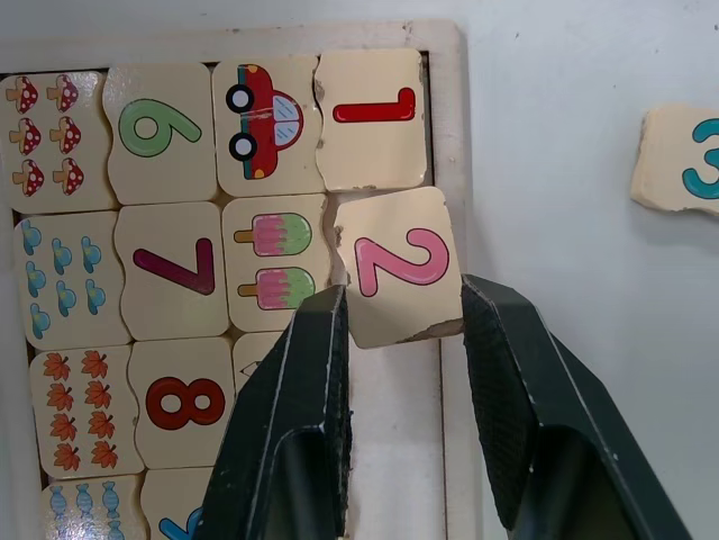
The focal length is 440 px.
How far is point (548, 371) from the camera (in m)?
0.07
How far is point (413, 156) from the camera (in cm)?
11.5
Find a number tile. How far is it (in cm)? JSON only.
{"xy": [393, 239], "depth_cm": 10.2}
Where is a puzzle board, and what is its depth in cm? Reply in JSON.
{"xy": [178, 264], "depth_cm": 11.8}
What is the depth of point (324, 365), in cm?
7.1
